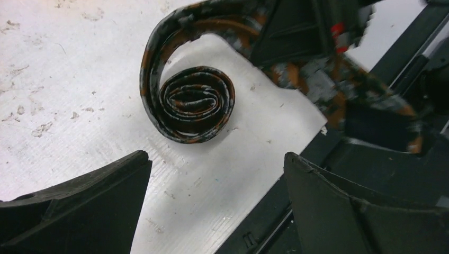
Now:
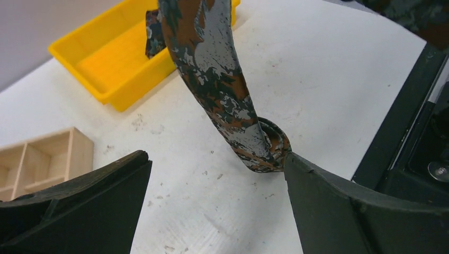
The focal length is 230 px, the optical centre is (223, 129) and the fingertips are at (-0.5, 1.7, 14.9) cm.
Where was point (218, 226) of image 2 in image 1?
[164, 156]
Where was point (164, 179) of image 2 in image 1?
[97, 86]
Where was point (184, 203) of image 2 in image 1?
[124, 122]
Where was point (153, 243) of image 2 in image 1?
[76, 165]
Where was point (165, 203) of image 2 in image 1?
[98, 119]
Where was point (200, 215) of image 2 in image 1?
[143, 139]
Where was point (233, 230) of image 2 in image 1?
[183, 162]
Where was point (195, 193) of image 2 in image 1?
[140, 112]
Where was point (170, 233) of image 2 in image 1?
[100, 156]
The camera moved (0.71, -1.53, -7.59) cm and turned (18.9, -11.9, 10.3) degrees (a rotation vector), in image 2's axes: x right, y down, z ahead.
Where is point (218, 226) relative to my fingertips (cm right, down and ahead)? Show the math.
Match in image 1: (164, 156)
Lens distortion: small, but the shift is too small to rely on once the turn is undone
Estimated depth ≈ 31.6 cm
Right of the camera = (x - centre x) * depth / focal length = (218 - 223) * 31.6 / 230 = -0.7 cm
Down from the camera = (y - centre y) * depth / focal length = (226 - 129) * 31.6 / 230 = 13.3 cm
From the fingertips = (right, down, depth) - fingertips = (-0.7, 13.3, 31.6) - (-0.5, 1.7, 14.9) = (-0.2, 11.6, 16.7) cm
Is that point where the fingertips would close? no
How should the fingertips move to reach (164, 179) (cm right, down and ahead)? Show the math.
Match in image 1: (97, 86)
Lens distortion: small
With the camera's turn undone = (97, 86) rotated by (-18.9, 11.9, -10.3) degrees = (154, 180)
Parallax in x = 154 - 164 = -10 px
Pixels from centre = 154 - 223 = -69 px
Depth = (focal length * move right - pixels from centre * move ahead) / parallax = (230 * 0.71 - (-69) * (-7.59)) / (-10) = (163.3 - 523.71) / (-10) = -360.41 / (-10) = 36.0 cm
Right of the camera = (x - centre x) * depth / focal length = (164 - 223) * 36.0 / 230 = -9.2 cm
Down from the camera = (y - centre y) * depth / focal length = (179 - 129) * 36.0 / 230 = 7.8 cm
From the fingertips = (right, down, depth) - fingertips = (-9.2, 7.8, 36.0) - (-0.5, 1.7, 14.9) = (-8.7, 6.1, 21.1) cm
Is that point where the fingertips would close? no
